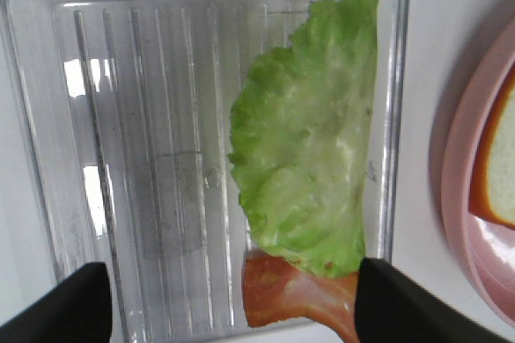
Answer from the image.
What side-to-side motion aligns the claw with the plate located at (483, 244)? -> 14.4 centimeters right.
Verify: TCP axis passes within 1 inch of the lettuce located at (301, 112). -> No.
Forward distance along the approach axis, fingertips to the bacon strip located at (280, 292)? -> 8.7 centimeters.
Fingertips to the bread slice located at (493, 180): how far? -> 16.0 centimeters.
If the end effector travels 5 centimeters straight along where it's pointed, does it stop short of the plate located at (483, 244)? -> Yes.
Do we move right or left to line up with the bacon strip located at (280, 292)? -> Right.
